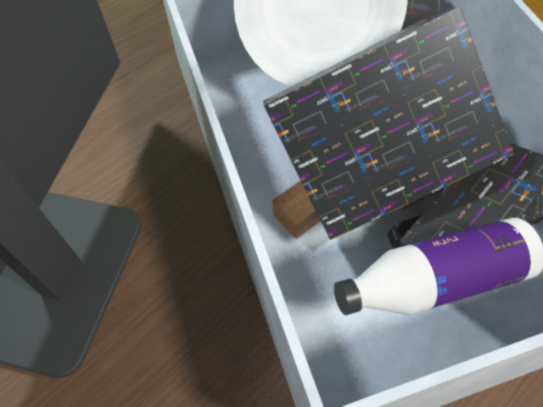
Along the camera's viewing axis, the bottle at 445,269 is 445 mm out.
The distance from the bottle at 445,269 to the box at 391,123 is 166 mm.
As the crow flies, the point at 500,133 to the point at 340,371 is 304 mm.
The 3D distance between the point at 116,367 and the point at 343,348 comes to 253 mm.
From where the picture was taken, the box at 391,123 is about 532 mm away.
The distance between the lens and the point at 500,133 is 538 mm.
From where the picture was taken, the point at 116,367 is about 575 mm away.
